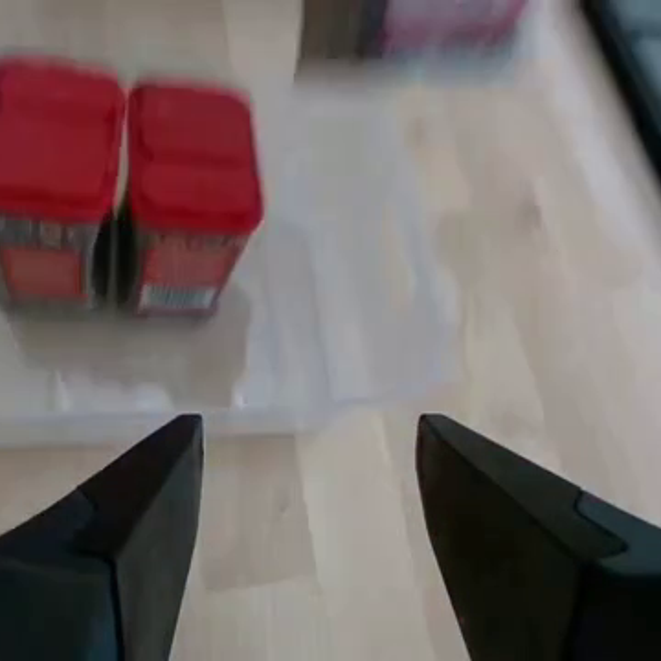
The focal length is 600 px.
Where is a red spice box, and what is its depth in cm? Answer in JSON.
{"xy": [43, 153], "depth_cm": 19.3}
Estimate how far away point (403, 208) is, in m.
0.343
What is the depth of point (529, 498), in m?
0.072
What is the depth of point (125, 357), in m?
0.264
